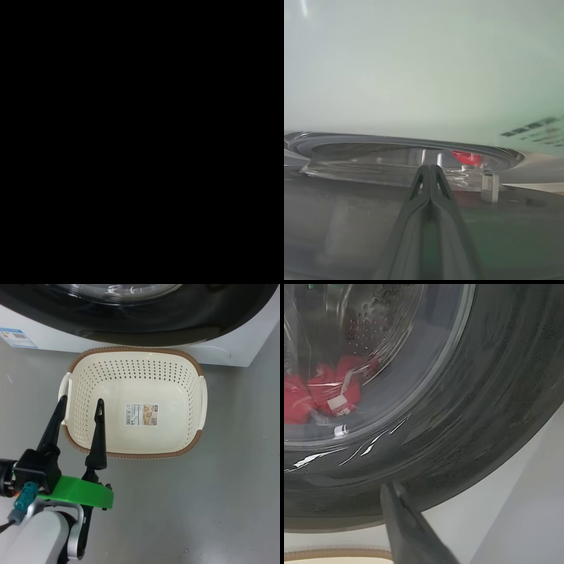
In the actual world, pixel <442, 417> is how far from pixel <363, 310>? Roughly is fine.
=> about 139 mm
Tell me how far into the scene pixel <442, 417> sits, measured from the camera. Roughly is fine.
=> about 321 mm
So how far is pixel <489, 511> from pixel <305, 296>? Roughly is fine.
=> about 367 mm
